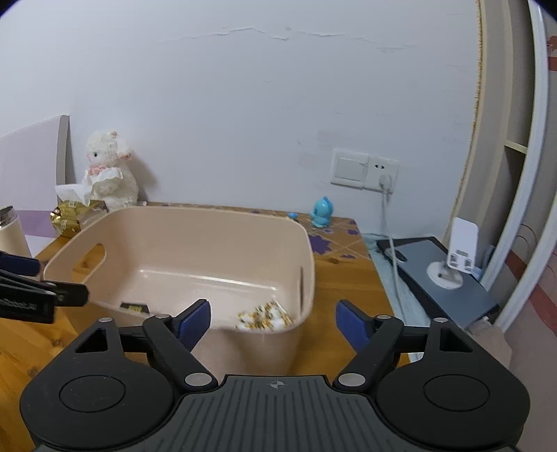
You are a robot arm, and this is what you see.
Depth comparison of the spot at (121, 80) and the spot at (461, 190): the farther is the spot at (461, 190).
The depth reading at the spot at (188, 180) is 64 centimetres.
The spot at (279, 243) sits 36 centimetres from the camera.
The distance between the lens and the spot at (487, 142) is 51 centimetres.
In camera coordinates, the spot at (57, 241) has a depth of 45 centimetres.
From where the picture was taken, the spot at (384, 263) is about 59 centimetres away.
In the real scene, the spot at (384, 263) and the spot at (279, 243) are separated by 35 centimetres, point to point.
